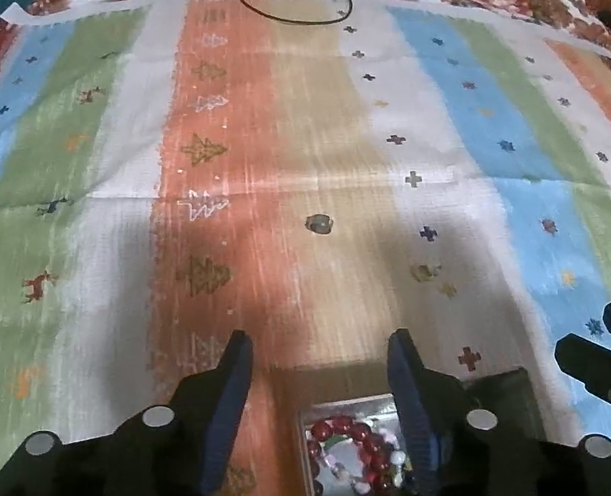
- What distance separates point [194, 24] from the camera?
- around 486 mm
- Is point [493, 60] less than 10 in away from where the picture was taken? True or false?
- false
